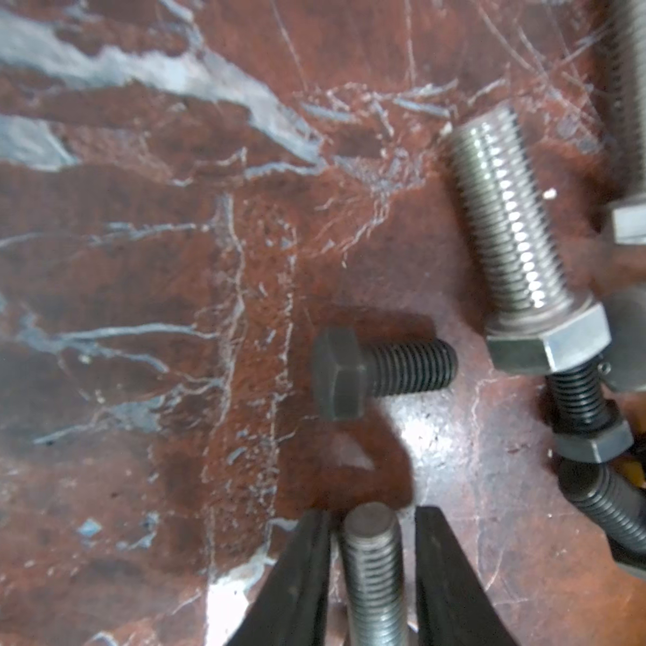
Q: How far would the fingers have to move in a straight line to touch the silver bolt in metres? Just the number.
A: 0.009
